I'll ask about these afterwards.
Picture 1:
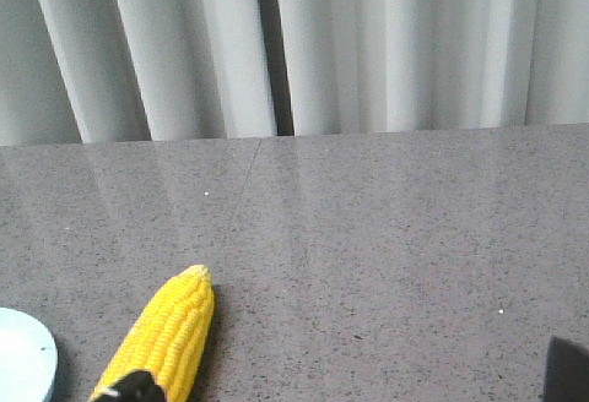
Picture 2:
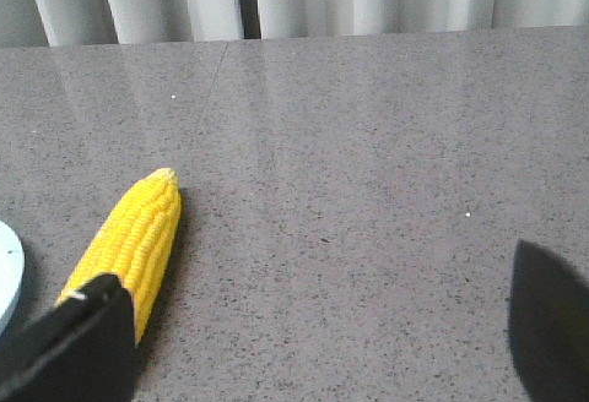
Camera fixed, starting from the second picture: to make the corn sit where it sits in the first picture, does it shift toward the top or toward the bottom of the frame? toward the bottom
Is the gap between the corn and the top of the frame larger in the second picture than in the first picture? no
